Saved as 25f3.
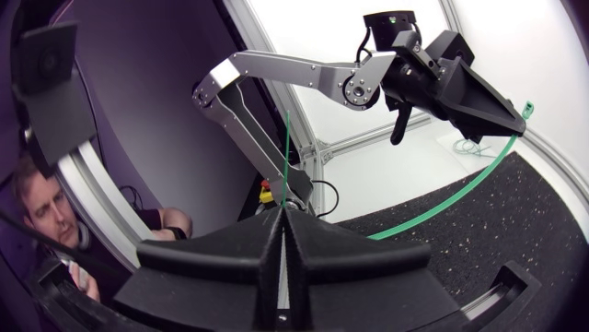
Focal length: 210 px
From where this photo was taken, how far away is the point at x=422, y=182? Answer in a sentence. The point at x=422, y=182 sits 17.8 in from the camera.
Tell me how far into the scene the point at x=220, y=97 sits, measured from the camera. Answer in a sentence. The point at x=220, y=97 appears at a camera distance of 13.1 in.
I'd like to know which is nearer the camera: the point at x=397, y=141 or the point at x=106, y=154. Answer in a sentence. Of the point at x=106, y=154 and the point at x=397, y=141, the one nearer the lens is the point at x=397, y=141.
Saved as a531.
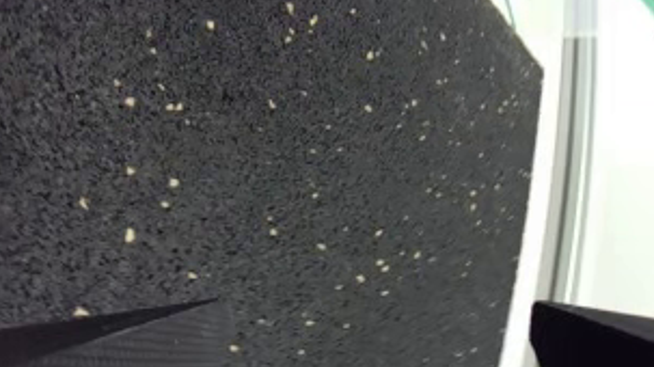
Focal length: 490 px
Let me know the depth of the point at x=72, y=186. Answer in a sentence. The image puts the point at x=72, y=186 at a depth of 7.5 in.
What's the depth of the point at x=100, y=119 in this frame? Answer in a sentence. Measured from the camera, the point at x=100, y=119 is 7.9 in away.
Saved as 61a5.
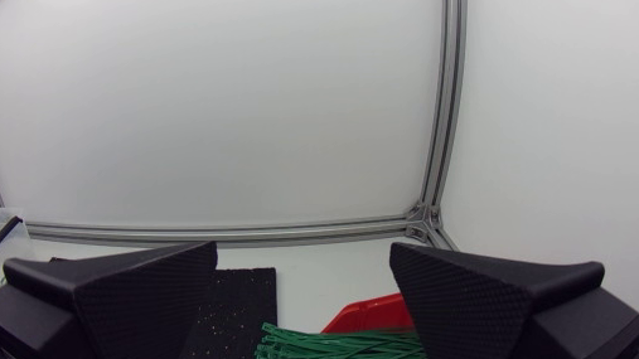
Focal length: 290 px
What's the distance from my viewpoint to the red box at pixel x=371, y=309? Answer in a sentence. The camera depth at the red box at pixel x=371, y=309 is 13.8 in.
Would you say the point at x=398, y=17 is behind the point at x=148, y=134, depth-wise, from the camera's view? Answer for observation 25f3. No
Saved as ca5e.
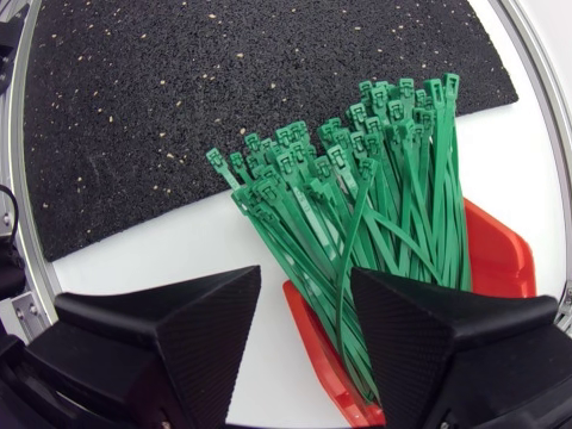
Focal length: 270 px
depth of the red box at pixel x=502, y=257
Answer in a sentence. The red box at pixel x=502, y=257 sits 5.2 in from the camera.
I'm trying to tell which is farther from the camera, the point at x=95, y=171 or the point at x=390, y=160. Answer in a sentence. Of the point at x=95, y=171 and the point at x=390, y=160, the one with the larger depth is the point at x=95, y=171.
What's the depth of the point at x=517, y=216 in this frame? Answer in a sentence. From the lens, the point at x=517, y=216 is about 9.6 in away.
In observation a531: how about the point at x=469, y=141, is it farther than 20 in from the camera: No
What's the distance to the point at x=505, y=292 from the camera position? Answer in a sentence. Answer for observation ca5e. The point at x=505, y=292 has a depth from the camera of 5.3 in.
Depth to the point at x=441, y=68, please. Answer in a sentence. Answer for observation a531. The distance between the lens and the point at x=441, y=68 is 14.6 in.
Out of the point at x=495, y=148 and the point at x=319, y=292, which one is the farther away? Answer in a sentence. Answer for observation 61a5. When the point at x=495, y=148 and the point at x=319, y=292 are compared by camera distance, the farther is the point at x=319, y=292.
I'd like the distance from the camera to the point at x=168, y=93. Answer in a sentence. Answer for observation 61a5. The distance from the camera to the point at x=168, y=93 is 19.4 in.
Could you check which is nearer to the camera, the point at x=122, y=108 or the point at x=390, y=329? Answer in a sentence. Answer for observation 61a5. Comparing how far the point at x=122, y=108 and the point at x=390, y=329 are from the camera, the nearer is the point at x=390, y=329.
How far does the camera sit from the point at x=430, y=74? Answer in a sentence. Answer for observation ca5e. Along the camera's viewing axis, the point at x=430, y=74 is 8.5 in out.
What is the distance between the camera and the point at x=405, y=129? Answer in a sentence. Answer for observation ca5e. From the look of it, the point at x=405, y=129 is 4.5 in from the camera.
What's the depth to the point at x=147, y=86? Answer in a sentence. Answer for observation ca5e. Seen from the camera, the point at x=147, y=86 lies at a depth of 8.0 in.
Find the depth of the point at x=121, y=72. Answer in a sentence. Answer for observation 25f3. The depth of the point at x=121, y=72 is 40.3 in.
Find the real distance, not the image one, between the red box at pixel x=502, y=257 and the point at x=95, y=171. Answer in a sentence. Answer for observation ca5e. In the real scene, the red box at pixel x=502, y=257 and the point at x=95, y=171 are separated by 13.0 in, point to point.
